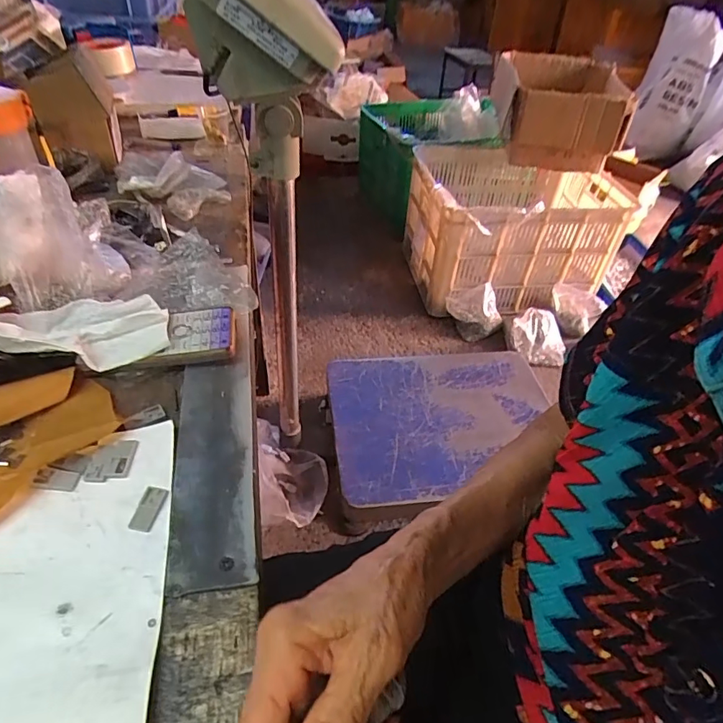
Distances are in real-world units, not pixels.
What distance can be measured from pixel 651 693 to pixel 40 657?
0.976 feet

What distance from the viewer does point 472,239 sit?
1.411 meters

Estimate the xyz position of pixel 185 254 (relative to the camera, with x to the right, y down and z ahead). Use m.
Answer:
(-0.168, -0.103, 0.479)

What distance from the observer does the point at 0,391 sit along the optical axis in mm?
366

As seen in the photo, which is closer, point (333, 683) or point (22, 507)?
point (333, 683)

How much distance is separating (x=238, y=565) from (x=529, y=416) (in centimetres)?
98.1

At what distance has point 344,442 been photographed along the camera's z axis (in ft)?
3.473

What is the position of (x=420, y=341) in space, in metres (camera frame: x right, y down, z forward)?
(0.179, -0.060, 1.523)

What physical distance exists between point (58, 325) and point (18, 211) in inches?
4.02

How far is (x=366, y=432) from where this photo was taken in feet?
3.575

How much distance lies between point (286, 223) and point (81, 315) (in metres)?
0.403

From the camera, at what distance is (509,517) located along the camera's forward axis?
12.52 inches

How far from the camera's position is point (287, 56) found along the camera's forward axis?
2.035 feet

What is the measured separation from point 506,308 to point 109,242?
1320 millimetres

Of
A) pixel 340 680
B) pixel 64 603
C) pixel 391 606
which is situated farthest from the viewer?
pixel 64 603

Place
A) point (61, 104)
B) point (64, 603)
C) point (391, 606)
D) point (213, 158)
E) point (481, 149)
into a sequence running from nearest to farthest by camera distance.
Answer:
point (391, 606)
point (64, 603)
point (61, 104)
point (213, 158)
point (481, 149)

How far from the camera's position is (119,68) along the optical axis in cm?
124.8

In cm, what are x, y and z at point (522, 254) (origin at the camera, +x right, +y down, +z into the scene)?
(48.2, -32.0, 149.4)

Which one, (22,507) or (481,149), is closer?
(22,507)

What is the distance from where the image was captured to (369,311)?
69.33 inches

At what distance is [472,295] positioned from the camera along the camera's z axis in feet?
5.043

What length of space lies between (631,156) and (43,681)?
2552 millimetres

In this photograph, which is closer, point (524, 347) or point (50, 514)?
point (50, 514)
